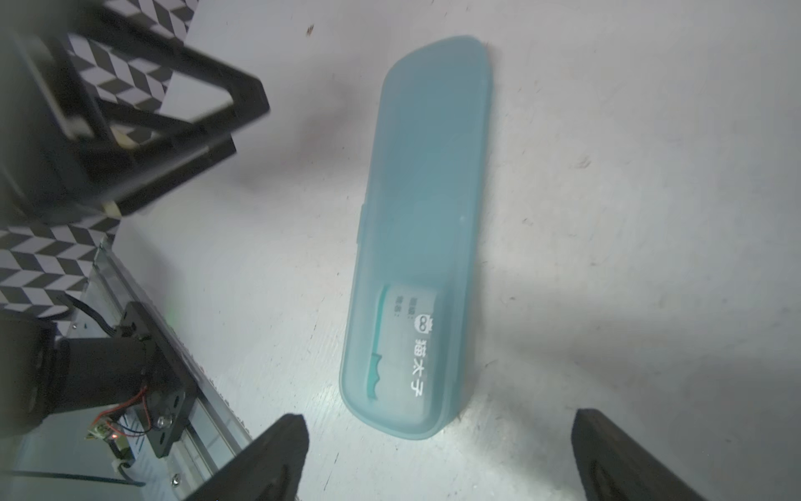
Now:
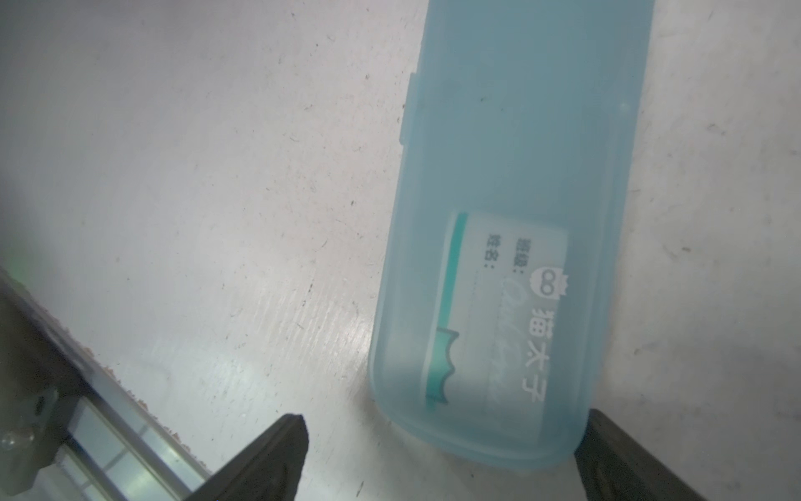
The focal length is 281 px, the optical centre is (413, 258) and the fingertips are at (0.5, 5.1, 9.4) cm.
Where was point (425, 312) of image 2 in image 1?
[366, 345]
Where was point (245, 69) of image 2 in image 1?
[287, 195]
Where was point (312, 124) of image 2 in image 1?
[319, 226]
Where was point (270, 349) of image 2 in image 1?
[293, 366]
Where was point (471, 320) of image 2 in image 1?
[387, 348]
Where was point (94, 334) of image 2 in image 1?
[205, 358]
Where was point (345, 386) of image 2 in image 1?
[330, 390]
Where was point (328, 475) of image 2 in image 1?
[320, 448]
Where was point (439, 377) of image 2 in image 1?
[372, 383]
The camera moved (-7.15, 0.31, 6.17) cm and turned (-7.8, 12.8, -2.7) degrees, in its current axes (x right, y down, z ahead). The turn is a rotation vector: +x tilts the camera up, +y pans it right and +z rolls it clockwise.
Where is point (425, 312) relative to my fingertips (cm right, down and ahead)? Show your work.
In image 1: (366, 345)
Lens distortion: small
Corrected for the turn = (366, 345) rotated by (7.8, -12.8, 2.7) degrees = (297, 305)
Disparity in x = 297 - 425 = -128 px
Pixels from centre = 297 - 413 = -116 px
Depth = (focal length * move right - pixels from centre * move ahead) / disparity = (281 * (-7.15) - (-116) * 6.17) / (-128) = (-2009.15 - (-715.72)) / (-128) = -1293.43 / (-128) = 10.1 cm
Right of the camera = (x - centre x) * depth / focal length = (425 - 413) * 10.1 / 281 = 0.4 cm
Down from the camera = (y - centre y) * depth / focal length = (312 - 258) * 10.1 / 281 = 1.9 cm
Offset = (right, down, depth) - fingertips = (0.4, 1.9, 10.1) - (0.5, 5.1, 9.4) = (-0.1, -3.2, 0.7) cm
Is that point where the fingertips would close? no
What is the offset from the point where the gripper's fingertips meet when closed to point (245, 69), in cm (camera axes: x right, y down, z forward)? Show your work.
In image 1: (287, 195)
Lens distortion: small, but non-square pixels can throw off triangulation
Depth by eye ≈ 14.4 cm
Right of the camera ≈ -8.7 cm
Down from the camera ≈ -9.1 cm
Offset = (right, down, depth) - fingertips = (-8.7, -9.1, 14.4) - (0.5, 5.1, 9.4) = (-9.2, -14.2, 5.0) cm
Is that point where the fingertips would close? no
